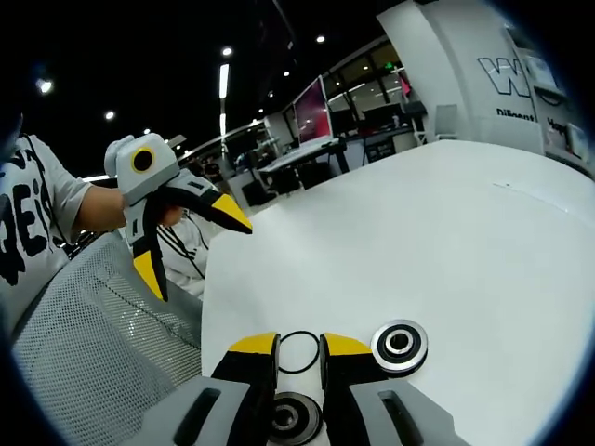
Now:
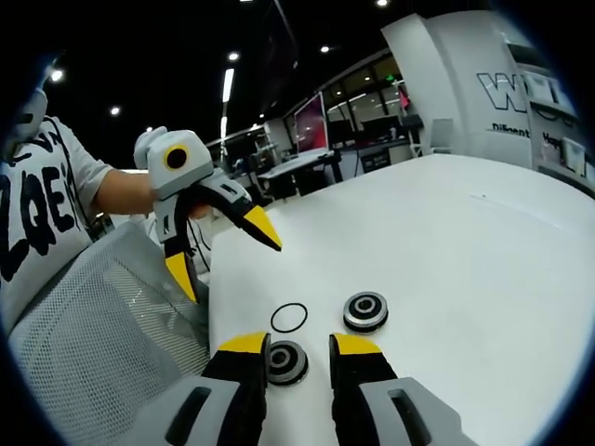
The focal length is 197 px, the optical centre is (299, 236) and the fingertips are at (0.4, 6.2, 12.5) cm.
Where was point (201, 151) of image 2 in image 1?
[166, 152]
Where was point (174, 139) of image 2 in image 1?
[140, 142]
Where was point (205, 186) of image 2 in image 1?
[174, 186]
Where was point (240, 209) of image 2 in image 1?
[207, 199]
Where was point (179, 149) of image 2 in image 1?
[145, 150]
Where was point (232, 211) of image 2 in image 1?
[201, 203]
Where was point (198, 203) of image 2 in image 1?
[169, 205]
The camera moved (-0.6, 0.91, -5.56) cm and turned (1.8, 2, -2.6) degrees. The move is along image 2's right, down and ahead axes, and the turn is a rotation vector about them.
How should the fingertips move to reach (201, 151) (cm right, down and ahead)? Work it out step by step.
In image 1: (166, 152)
Lens distortion: too large to triangulate
Depth ≈ 18.2 cm
Right of the camera ≈ -10.7 cm
Down from the camera ≈ -9.3 cm
From the fingertips = (right, down, depth) - fingertips = (-10.7, -9.3, 18.2) - (0.4, 6.2, 12.5) = (-11.1, -15.5, 5.7) cm
Would closing now pinch that exact spot? no
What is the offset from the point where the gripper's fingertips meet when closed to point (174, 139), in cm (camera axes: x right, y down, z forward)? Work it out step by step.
In image 1: (140, 142)
Lens distortion: too large to triangulate
Depth ≈ 15.7 cm
Right of the camera ≈ -13.1 cm
Down from the camera ≈ -10.1 cm
From the fingertips = (right, down, depth) - fingertips = (-13.1, -10.1, 15.7) - (0.4, 6.2, 12.5) = (-13.5, -16.3, 3.2) cm
Would closing now pinch that exact spot? no
